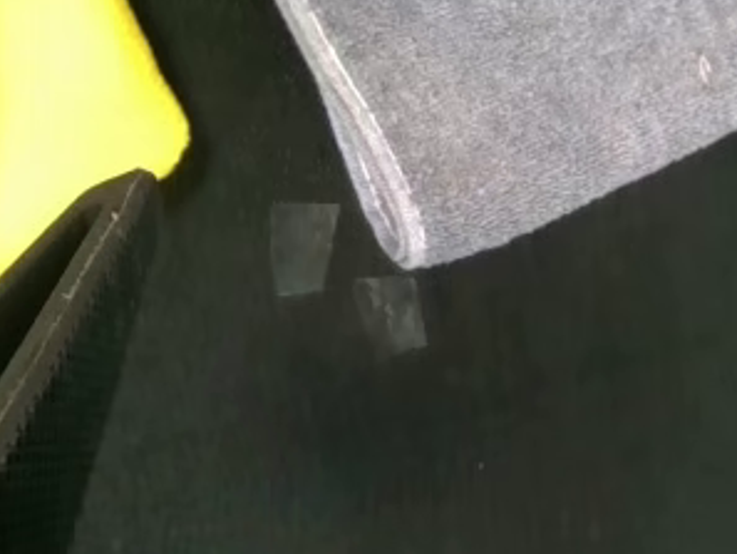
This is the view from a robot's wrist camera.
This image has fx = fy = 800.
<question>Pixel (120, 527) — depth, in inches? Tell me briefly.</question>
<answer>Along the camera's viewing axis, pixel (120, 527) is 9.3 in out.</answer>
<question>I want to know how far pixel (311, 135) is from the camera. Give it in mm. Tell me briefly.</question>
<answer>The depth of pixel (311, 135) is 243 mm.</answer>
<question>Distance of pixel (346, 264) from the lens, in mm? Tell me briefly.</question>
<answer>The distance between the lens and pixel (346, 264) is 250 mm.</answer>
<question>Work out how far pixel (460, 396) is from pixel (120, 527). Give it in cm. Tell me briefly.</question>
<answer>The real-world distance between pixel (460, 396) and pixel (120, 527) is approximately 11.3 cm.</answer>
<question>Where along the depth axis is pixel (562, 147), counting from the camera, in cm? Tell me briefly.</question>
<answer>Pixel (562, 147) lies at roughly 25.6 cm from the camera.</answer>
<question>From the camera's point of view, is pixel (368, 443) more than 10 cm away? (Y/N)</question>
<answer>Y.</answer>
